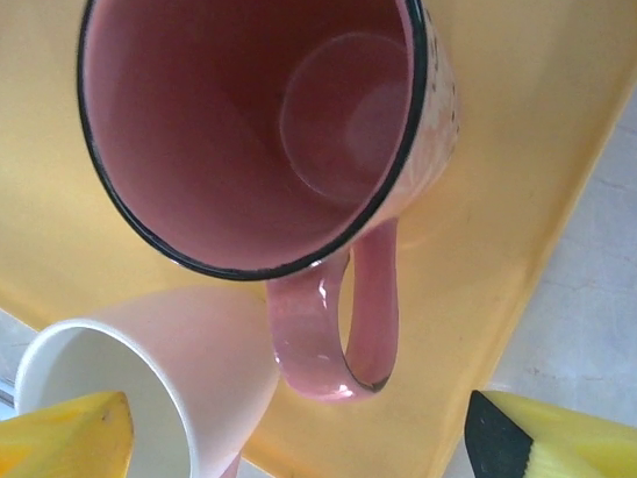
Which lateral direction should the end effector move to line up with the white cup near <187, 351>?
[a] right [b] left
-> [b]
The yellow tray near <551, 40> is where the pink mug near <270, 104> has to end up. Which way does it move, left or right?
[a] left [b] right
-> [b]
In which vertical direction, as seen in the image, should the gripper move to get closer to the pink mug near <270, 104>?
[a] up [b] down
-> [a]
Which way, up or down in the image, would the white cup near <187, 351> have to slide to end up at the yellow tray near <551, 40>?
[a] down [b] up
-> [b]
